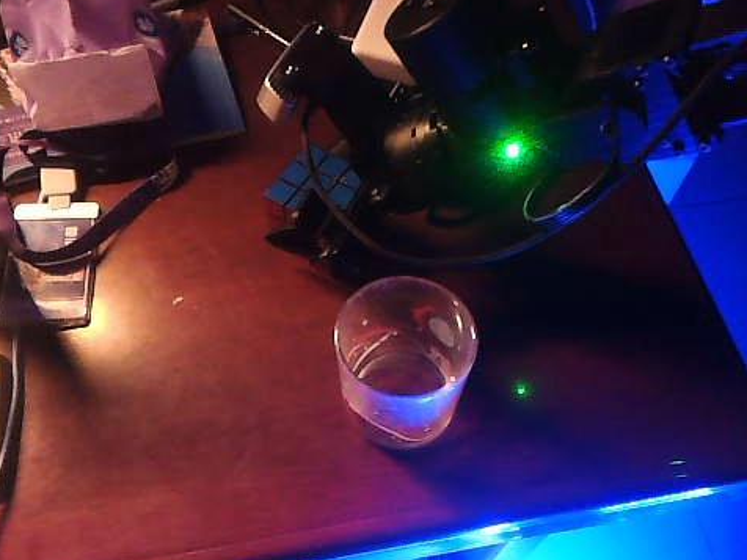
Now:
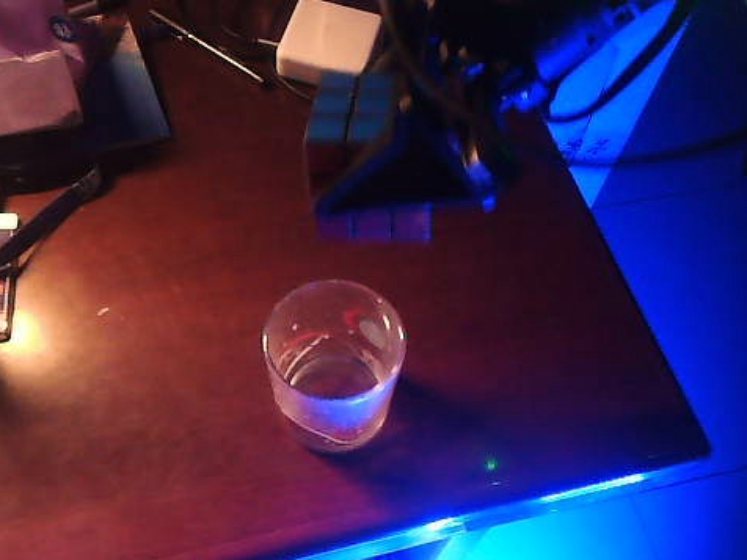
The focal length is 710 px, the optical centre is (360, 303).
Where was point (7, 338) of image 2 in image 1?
[86, 323]
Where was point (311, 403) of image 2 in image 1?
[379, 399]
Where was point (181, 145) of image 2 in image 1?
[255, 139]
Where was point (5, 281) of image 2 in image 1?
[85, 268]
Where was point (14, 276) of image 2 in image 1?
[94, 264]
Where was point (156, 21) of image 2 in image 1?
[233, 16]
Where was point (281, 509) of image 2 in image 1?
[345, 503]
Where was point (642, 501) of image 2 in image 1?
[707, 514]
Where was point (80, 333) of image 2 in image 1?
[155, 321]
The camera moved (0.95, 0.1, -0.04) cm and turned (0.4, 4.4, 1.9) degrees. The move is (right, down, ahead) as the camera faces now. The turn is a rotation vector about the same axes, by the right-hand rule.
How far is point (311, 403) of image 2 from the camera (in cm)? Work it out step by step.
Match in image 1: (379, 399)
Lens distortion: small
Without the rotation = (379, 399) rotated by (-0.4, -4.4, -1.9) degrees = (328, 404)
Parallax in x = 328 - 311 = 17 px
Pixels from centre = 328 - 360 = -32 px
Depth = (focal length * move right - pixels from centre * move ahead) / parallax = (710 * 0.95 - (-32) * (-0.04)) / 17 = (674.5 - 1.28) / 17 = 673.22 / 17 = 39.6 cm
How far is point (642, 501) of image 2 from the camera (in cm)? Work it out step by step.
Match in image 1: (707, 514)
Lens distortion: small
Without the rotation = (707, 514) rotated by (-0.4, -4.4, -1.9) degrees = (649, 502)
Parallax in x = 649 - 642 = 7 px, too small to triangulate
Depth by eye ~ 127.0 cm
